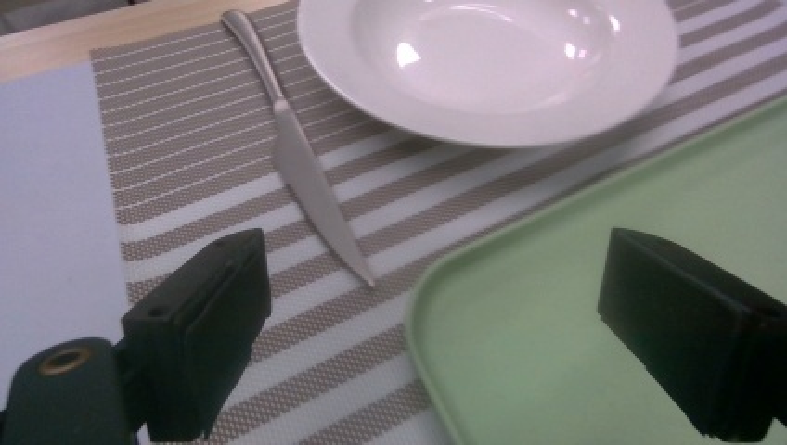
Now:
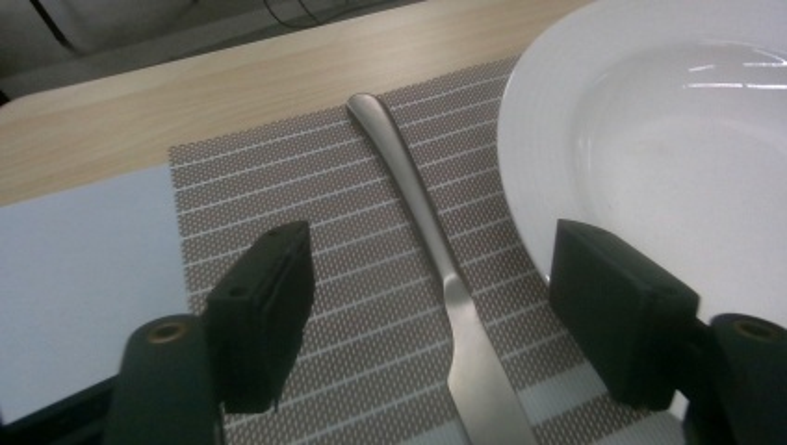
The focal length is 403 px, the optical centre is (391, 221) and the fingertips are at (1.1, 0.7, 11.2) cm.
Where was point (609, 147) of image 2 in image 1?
[392, 25]
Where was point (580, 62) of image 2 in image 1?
out of view
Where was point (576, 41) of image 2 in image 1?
out of view
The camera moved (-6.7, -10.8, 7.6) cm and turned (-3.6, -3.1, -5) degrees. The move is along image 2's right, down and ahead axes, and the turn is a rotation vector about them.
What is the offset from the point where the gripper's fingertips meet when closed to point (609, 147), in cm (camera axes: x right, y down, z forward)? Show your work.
In image 1: (392, 25)
Lens distortion: small
Corrected for the turn = (392, 25) rotated by (3.6, 3.1, 5) degrees = (433, -6)
Shift in x = 433 - 609 = -176 px
Pixels from centre = 433 - 391 = 42 px
Depth = (focal length * move right - pixels from centre * move ahead) / shift = (403 * (-6.7) - 42 * 7.6) / (-176) = (-2700.1 - 319.2) / (-176) = -3019.3 / (-176) = 17.2 cm
Right of the camera = (x - centre x) * depth / focal length = (609 - 391) * 17.2 / 403 = 9.3 cm
Down from the camera = (y - centre y) * depth / focal length = (147 - 221) * 17.2 / 403 = -3.2 cm
Offset = (right, down, depth) - fingertips = (9.3, -3.2, 17.2) - (1.1, 0.7, 11.2) = (8.2, -3.9, 6.0) cm
If I closed now, would that point be between the fingertips? no
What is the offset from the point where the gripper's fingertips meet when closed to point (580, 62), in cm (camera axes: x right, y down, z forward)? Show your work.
In image 1: out of view, so can't triangulate
Depth by eye: about 17.0 cm
Right of the camera = (x - centre x) * depth / focal length = (580 - 391) * 17.0 / 403 = 8.0 cm
Down from the camera = (y - centre y) * depth / focal length = (62 - 221) * 17.0 / 403 = -6.7 cm
Offset = (right, down, depth) - fingertips = (8.0, -6.7, 17.0) - (1.1, 0.7, 11.2) = (6.9, -7.4, 5.8) cm
If I closed now, would that point be between the fingertips? no
